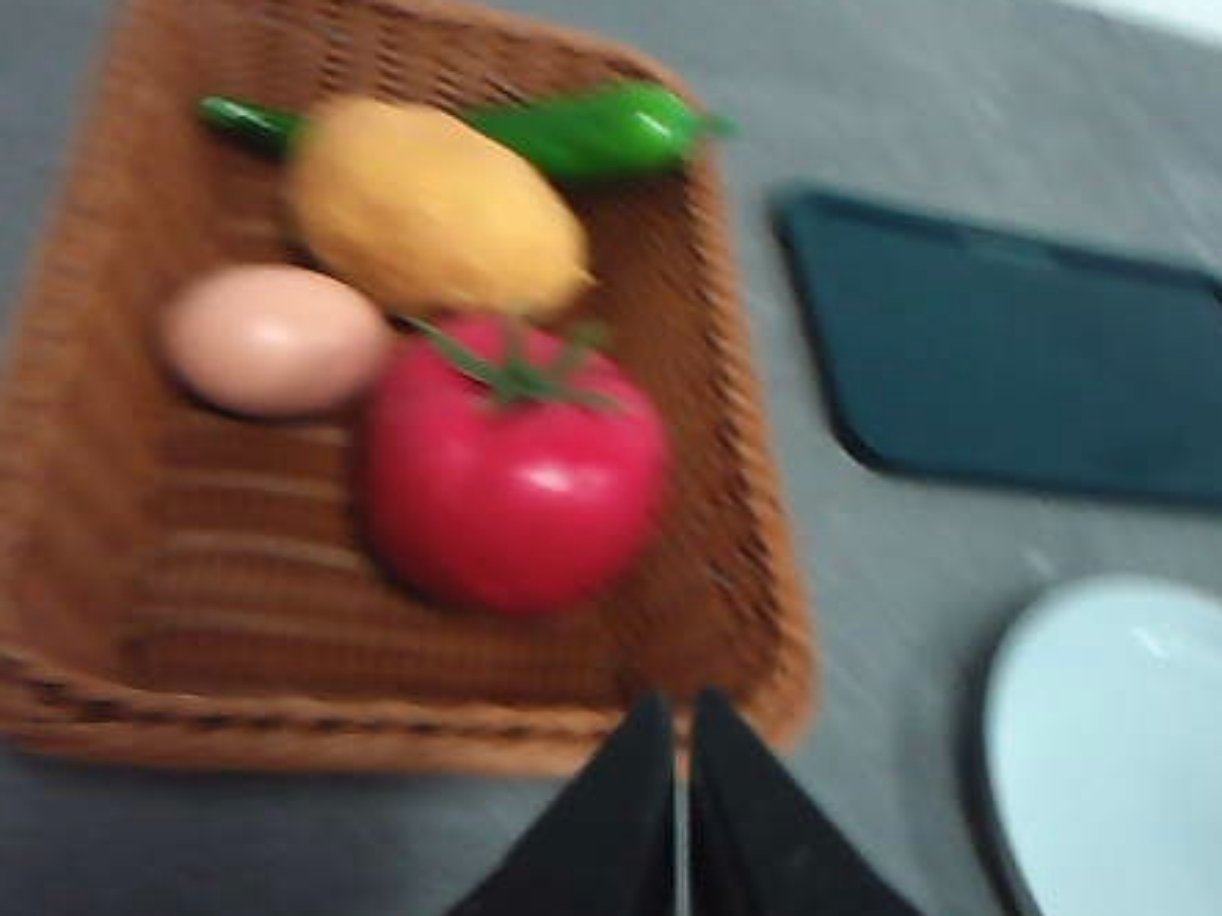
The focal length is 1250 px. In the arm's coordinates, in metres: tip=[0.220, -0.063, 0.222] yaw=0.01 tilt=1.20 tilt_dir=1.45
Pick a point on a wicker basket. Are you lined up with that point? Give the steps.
Wicker basket: pixel (70, 506)
Spot straight below the gripper: below the picture
Gap right in the picture ≈ -0.100 m
Gap up in the picture ≈ 0.132 m
Picture right, in the arm's axes = (cos(yaw), sin(yaw)) = (cos(0.01), sin(0.01)) = (1.000, 0.010)
Picture up, in the arm's axes = (-sin(yaw), cos(yaw)) = (-0.010, 1.000)
Move = gap right * picture right + gap up * picture up = -0.100 * (1.000, 0.010) + 0.132 * (-0.010, 1.000) = (-0.101, 0.131) m
Target = tip + move = (0.220, -0.063) + (-0.101, 0.131) = (0.119, 0.068) m
Length of the move = sqrt((-0.101)^2 + 0.131^2) = 0.165 m
Lined up (within 0.02 m)? 0.165 >= 0.02, so no
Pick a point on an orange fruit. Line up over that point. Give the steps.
Orange fruit: pixel (434, 208)
Spot straight below the gripper: below the picture
Gap right in the picture ≈ -0.038 m
Gap up in the picture ≈ 0.244 m
Picture right, in the arm's axes = (cos(yaw), sin(yaw)) = (cos(0.01), sin(0.01)) = (1.000, 0.010)
Picture up, in the arm's axes = (-sin(yaw), cos(yaw)) = (-0.010, 1.000)
Move = gap right * picture right + gap up * picture up = -0.038 * (1.000, 0.010) + 0.244 * (-0.010, 1.000) = (-0.040, 0.244) m
Target = tip + move = (0.220, -0.063) + (-0.040, 0.244) = (0.180, 0.181) m
Length of the move = sqrt((-0.040)^2 + 0.244^2) = 0.247 m
Lined up before the move (within 0.02 m)? 0.247 >= 0.02, so no
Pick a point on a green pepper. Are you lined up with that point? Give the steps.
Green pepper: pixel (588, 131)
Spot straight below the gripper: below the picture
Gap right in the picture ≈ 0.005 m
Gap up in the picture ≈ 0.309 m
Picture right, in the arm's axes = (cos(yaw), sin(yaw)) = (cos(0.01), sin(0.01)) = (1.000, 0.010)
Picture up, in the arm's axes = (-sin(yaw), cos(yaw)) = (-0.010, 1.000)
Move = gap right * picture right + gap up * picture up = 0.005 * (1.000, 0.010) + 0.309 * (-0.010, 1.000) = (0.002, 0.309) m
Target = tip + move = (0.220, -0.063) + (0.002, 0.309) = (0.222, 0.246) m
Length of the move = sqrt(0.002^2 + 0.309^2) = 0.309 m
Lined up (within 0.02 m)? 0.309 >= 0.02, so no
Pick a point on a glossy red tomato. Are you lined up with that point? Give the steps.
Glossy red tomato: pixel (511, 473)
Spot straight below the gripper: below the picture
Gap right in the picture ≈ -0.005 m
Gap up in the picture ≈ 0.144 m
Picture right, in the arm's axes = (cos(yaw), sin(yaw)) = (cos(0.01), sin(0.01)) = (1.000, 0.010)
Picture up, in the arm's axes = (-sin(yaw), cos(yaw)) = (-0.010, 1.000)
Move = gap right * picture right + gap up * picture up = -0.005 * (1.000, 0.010) + 0.144 * (-0.010, 1.000) = (-0.006, 0.144) m
Target = tip + move = (0.220, -0.063) + (-0.006, 0.144) = (0.214, 0.081) m
Length of the move = sqrt((-0.006)^2 + 0.144^2) = 0.144 m
Lined up (within 0.02 m)? 0.144 >= 0.02, so no
